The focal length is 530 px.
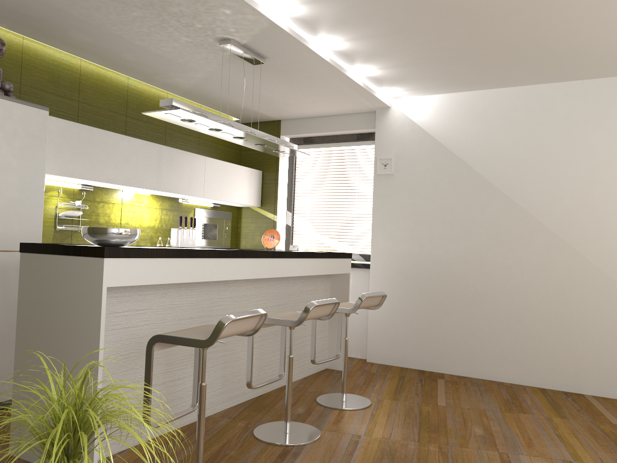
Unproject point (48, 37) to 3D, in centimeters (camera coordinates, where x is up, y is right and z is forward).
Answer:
(146, -196, 402)

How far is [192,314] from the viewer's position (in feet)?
11.4

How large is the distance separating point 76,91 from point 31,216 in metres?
1.36

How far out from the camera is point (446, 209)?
5260 millimetres

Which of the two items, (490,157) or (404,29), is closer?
(404,29)

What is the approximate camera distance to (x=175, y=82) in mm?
5035

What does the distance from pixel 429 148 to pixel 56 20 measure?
3.46m

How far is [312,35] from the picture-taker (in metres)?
4.00

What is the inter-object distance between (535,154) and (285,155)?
2.28 m

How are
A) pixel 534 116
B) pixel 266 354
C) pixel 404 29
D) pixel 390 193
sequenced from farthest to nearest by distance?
pixel 390 193 > pixel 534 116 > pixel 266 354 > pixel 404 29

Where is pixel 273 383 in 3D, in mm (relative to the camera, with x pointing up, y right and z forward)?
(-1238, -287, 4349)

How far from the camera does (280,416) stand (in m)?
3.69

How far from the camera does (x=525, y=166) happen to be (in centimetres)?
493

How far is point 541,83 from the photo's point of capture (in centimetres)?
488

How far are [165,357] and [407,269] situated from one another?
289 centimetres

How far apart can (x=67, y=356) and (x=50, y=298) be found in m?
0.32

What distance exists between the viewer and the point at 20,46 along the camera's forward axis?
4084mm

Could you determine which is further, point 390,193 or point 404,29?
point 390,193

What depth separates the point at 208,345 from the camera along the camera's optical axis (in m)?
2.37

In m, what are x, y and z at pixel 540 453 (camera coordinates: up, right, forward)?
(-1.33, 1.39, 3.20)

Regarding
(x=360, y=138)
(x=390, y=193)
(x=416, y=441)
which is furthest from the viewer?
(x=360, y=138)

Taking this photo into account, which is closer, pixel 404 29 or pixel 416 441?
pixel 416 441

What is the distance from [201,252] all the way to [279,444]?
1219 mm
